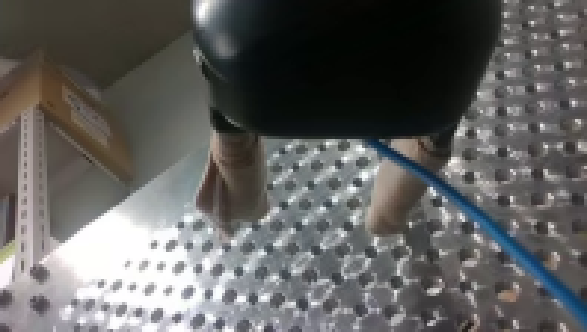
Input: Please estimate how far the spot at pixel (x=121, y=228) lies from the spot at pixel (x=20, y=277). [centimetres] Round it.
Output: 9
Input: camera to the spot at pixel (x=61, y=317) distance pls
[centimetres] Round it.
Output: 26
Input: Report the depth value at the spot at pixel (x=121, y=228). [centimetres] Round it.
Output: 29
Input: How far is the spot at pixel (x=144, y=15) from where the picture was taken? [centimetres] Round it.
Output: 211
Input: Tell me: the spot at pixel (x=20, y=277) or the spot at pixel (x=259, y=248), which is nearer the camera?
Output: spot at pixel (x=259, y=248)
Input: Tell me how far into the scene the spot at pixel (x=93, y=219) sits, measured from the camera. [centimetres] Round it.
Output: 147
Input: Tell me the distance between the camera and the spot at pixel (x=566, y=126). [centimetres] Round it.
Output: 20
